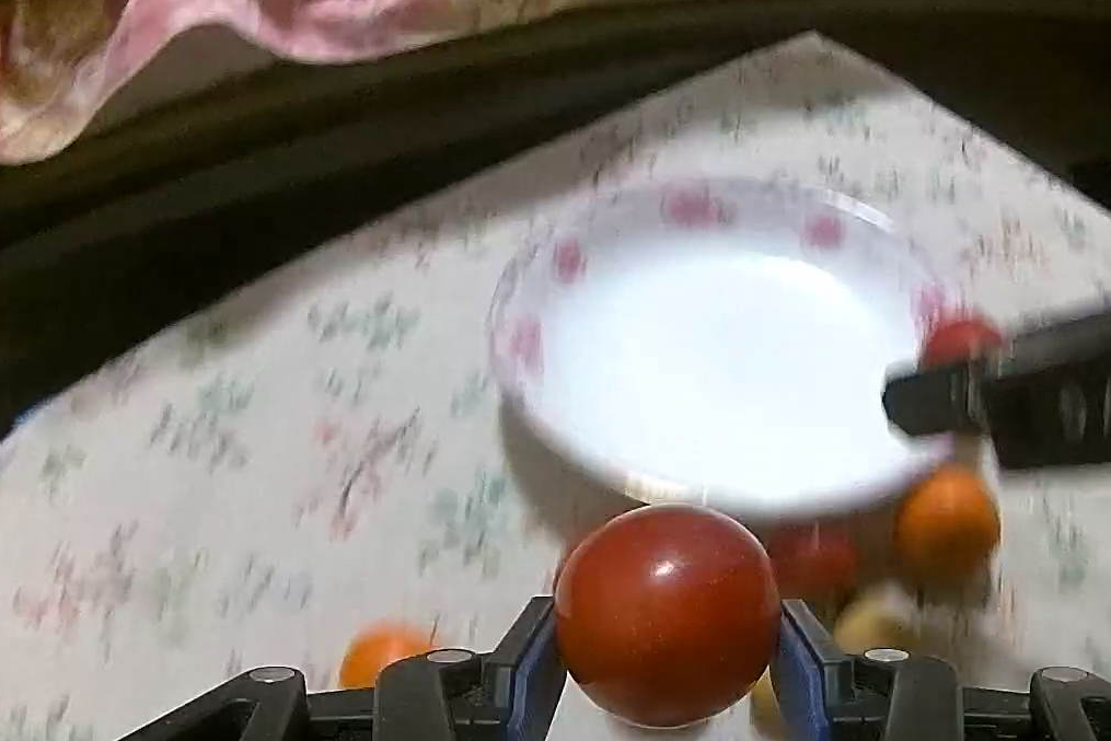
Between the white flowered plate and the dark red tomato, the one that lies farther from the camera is the white flowered plate.
